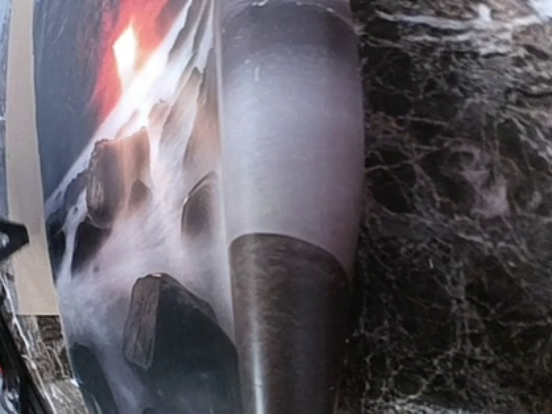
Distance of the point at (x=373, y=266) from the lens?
It's about 4.9 inches away.
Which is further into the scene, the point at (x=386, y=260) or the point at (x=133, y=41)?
I think the point at (x=133, y=41).
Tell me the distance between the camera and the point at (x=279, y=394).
The point at (x=279, y=394) sits about 2.9 inches away.
